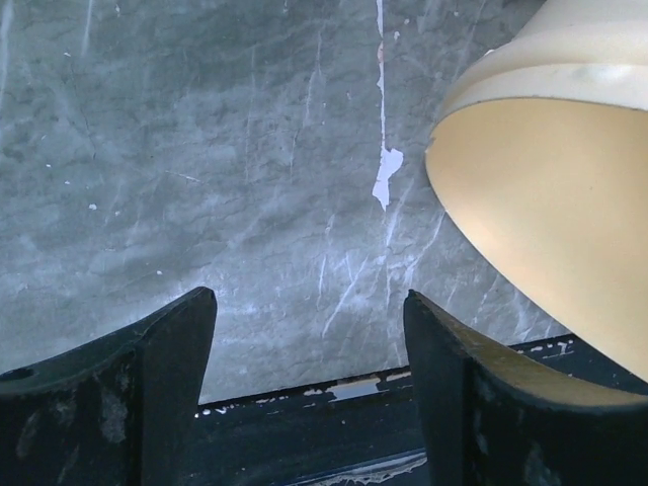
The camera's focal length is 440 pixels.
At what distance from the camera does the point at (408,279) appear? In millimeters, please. About 263 mm.
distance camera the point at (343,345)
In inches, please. Depth: 10.4 in.
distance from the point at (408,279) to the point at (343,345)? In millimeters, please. I get 56 mm.
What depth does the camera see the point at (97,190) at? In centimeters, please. Around 20.9 cm.
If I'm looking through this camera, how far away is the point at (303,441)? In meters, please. Depth: 0.269 m.
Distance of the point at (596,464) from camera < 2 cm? no
